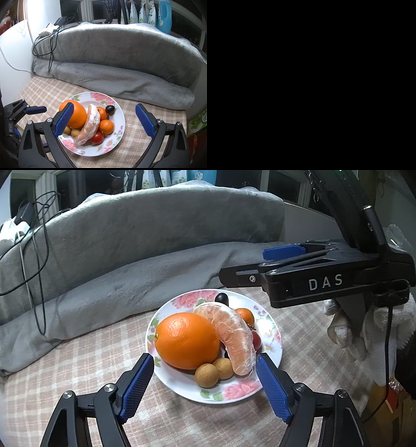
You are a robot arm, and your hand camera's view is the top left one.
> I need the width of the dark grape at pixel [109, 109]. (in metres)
0.024 m
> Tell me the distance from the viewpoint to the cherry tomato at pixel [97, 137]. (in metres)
0.139 m
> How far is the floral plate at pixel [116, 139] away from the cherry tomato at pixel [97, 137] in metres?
0.041 m
